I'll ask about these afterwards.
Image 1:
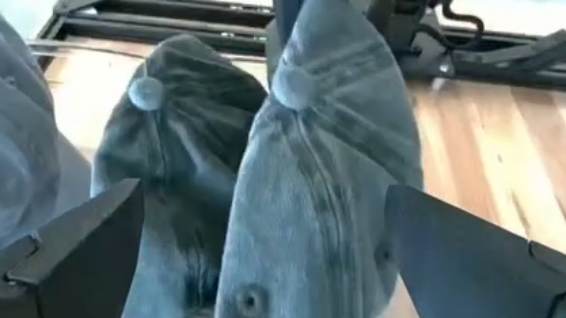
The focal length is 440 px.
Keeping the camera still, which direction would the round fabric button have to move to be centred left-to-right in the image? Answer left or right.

right

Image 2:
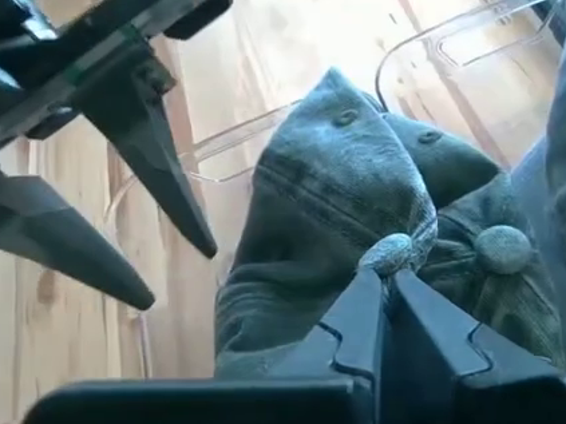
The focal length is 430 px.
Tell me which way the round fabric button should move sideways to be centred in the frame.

left

